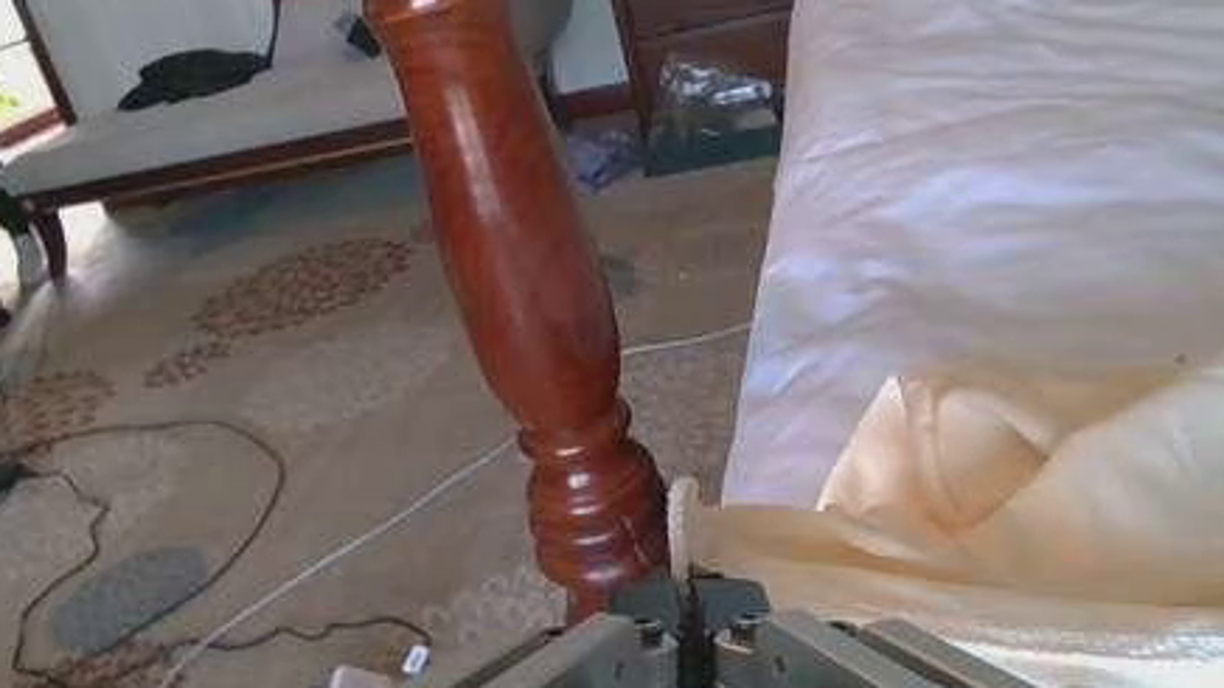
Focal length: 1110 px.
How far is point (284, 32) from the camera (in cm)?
369.8
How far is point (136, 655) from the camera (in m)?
1.568
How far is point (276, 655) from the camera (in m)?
1.489
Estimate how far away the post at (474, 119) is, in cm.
65.4
